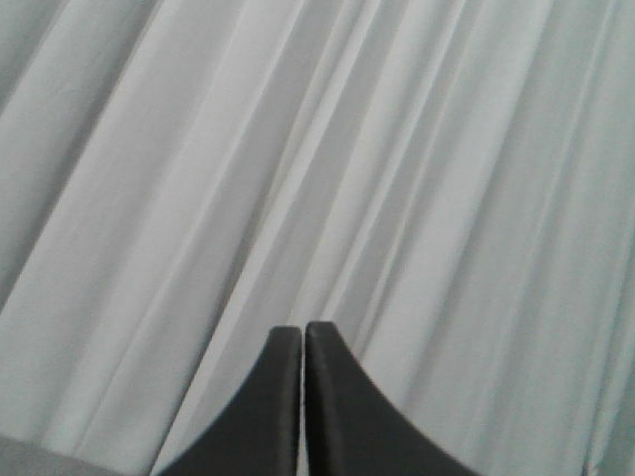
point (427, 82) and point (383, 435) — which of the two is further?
point (427, 82)

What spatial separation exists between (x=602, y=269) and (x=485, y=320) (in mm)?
232

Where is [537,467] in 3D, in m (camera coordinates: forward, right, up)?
(0.964, 0.373, -0.390)

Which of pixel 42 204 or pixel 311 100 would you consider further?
pixel 311 100

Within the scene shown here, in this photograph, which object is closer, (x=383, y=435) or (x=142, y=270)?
(x=383, y=435)

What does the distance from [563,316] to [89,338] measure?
767 millimetres

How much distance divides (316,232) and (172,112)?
27.8 centimetres

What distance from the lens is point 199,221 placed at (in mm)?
781

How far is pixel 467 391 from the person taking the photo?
3.048ft

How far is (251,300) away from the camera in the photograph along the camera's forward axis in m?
0.814

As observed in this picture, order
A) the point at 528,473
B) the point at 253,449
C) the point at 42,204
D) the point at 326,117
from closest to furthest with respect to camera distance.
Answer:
1. the point at 253,449
2. the point at 42,204
3. the point at 326,117
4. the point at 528,473

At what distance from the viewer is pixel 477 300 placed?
934 mm

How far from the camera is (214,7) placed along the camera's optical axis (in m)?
0.775

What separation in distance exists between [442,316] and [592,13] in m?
0.557

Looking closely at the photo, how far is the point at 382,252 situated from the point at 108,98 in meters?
0.467

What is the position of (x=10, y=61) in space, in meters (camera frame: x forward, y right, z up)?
(0.705, -0.403, 0.232)

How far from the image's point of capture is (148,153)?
767mm

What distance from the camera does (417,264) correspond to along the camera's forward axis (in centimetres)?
87.7

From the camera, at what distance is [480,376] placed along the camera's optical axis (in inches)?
36.70

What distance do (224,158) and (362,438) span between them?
2.434 ft

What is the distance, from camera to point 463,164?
0.887 m

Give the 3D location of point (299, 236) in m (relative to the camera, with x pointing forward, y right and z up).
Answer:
(0.836, -0.028, 0.001)

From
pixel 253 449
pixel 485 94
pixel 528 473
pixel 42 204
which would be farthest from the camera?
pixel 528 473
